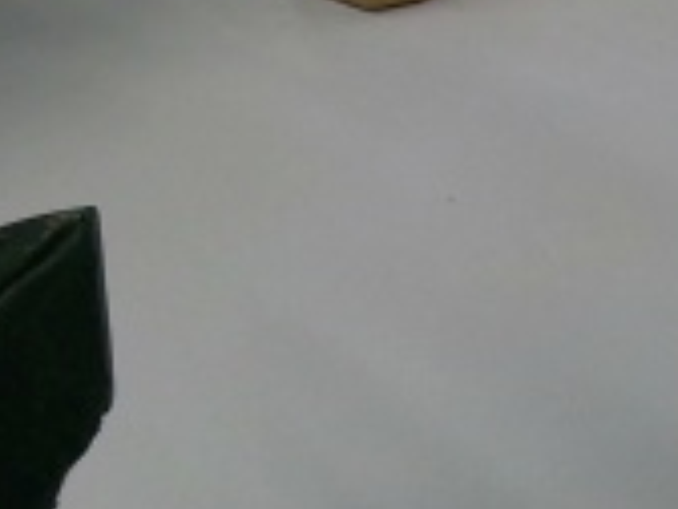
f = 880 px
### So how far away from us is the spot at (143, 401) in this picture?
21.9 centimeters

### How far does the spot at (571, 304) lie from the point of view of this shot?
20.5 centimeters

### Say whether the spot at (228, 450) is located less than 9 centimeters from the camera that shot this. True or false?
false

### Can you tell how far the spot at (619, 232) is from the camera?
21.6 centimeters

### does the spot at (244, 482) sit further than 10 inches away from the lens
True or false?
false

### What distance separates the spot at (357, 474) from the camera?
19.0 centimeters

